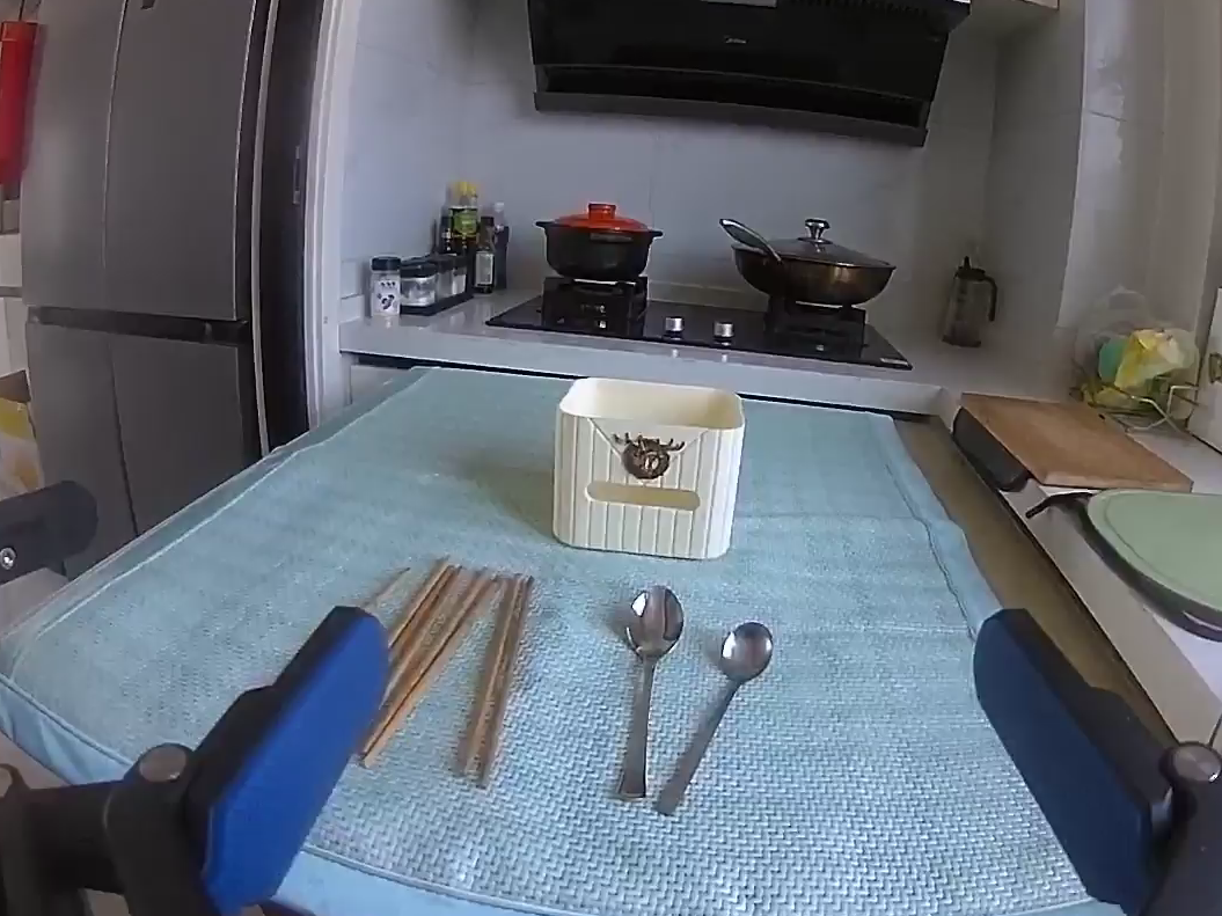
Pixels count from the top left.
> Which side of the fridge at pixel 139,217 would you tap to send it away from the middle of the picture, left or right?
right
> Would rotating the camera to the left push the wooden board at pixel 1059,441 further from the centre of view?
yes
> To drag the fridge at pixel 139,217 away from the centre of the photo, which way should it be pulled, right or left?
left
